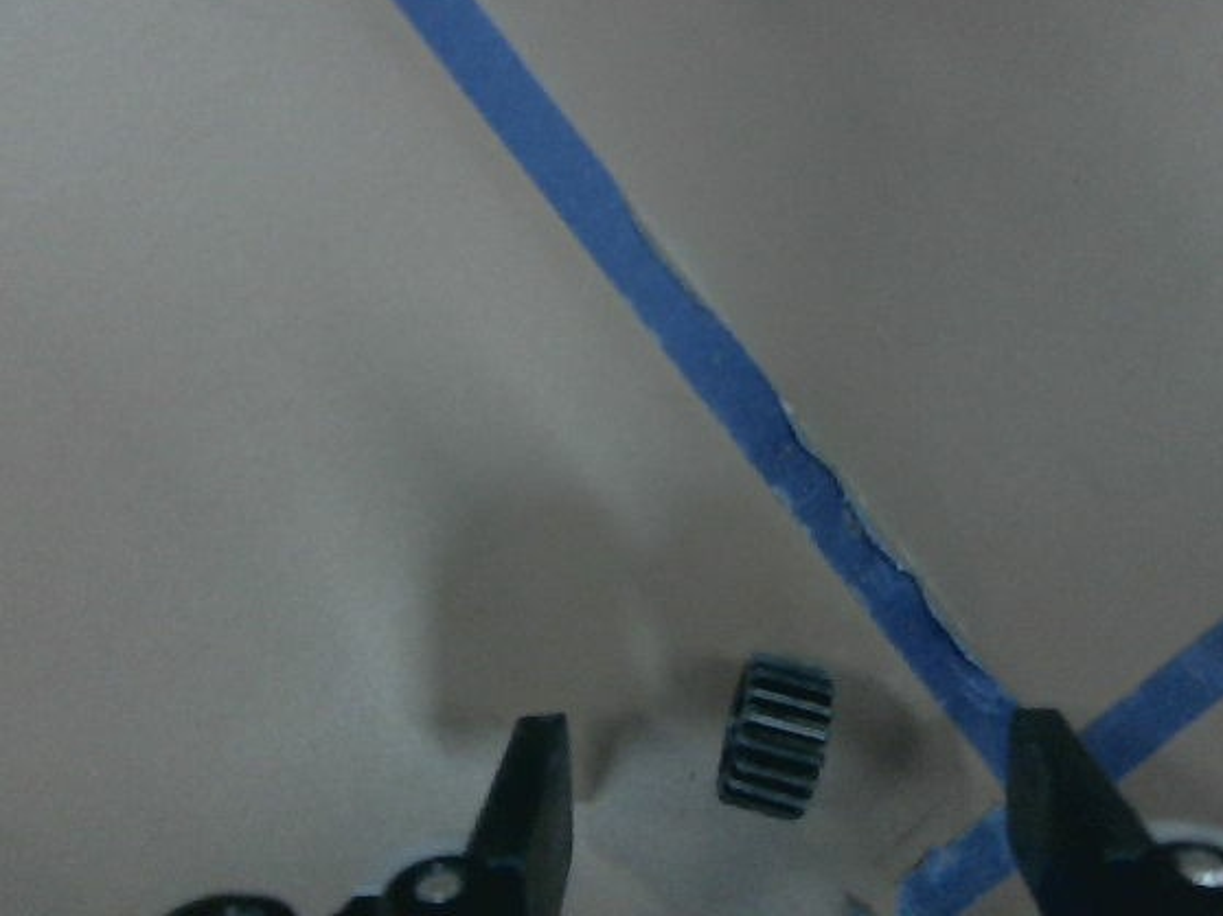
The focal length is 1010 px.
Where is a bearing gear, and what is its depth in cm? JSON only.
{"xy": [776, 733], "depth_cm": 14.8}
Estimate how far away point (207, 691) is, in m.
0.155
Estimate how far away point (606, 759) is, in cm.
15.7
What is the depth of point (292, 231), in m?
0.153
